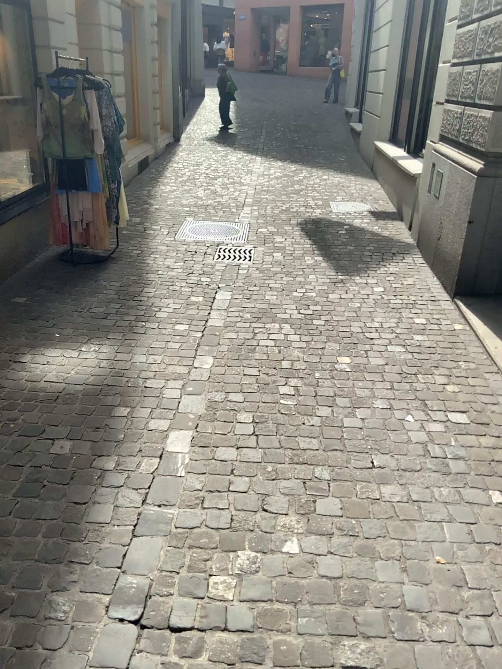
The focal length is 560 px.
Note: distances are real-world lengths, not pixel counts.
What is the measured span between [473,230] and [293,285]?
1.47 metres

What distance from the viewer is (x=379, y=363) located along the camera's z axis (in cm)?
341

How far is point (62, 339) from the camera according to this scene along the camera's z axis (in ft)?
11.7

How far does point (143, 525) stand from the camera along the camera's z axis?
209cm

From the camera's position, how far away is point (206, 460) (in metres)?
2.48

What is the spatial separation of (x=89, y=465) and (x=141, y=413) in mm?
474

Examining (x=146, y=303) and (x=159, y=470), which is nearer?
(x=159, y=470)

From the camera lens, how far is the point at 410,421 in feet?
9.28

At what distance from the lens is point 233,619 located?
5.61 feet

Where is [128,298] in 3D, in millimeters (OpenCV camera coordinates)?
(-940, -226, 4281)

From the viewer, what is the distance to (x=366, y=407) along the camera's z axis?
9.62 feet

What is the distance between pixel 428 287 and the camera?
4.75m

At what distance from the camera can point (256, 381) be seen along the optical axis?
316cm

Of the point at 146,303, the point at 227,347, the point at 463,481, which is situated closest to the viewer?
the point at 463,481

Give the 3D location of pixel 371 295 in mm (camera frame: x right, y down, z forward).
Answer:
(993, -261, 4543)

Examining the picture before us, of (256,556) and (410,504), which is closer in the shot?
(256,556)

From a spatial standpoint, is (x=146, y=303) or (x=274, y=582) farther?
(x=146, y=303)

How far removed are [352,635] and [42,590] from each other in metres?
0.99

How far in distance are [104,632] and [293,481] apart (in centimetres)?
97

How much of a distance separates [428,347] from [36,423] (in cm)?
243

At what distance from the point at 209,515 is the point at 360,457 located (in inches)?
30.4

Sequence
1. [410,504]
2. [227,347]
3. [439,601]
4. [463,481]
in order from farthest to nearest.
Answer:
[227,347], [463,481], [410,504], [439,601]

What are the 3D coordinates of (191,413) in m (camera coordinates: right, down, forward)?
(-0.30, 0.44, 2.84)
